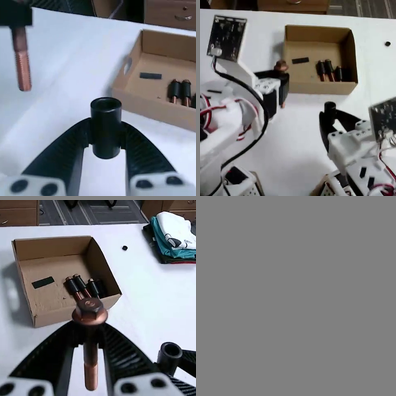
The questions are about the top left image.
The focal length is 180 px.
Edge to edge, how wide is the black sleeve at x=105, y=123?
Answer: 24mm
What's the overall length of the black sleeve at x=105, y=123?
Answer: 46mm
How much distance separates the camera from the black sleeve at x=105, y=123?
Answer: 127mm
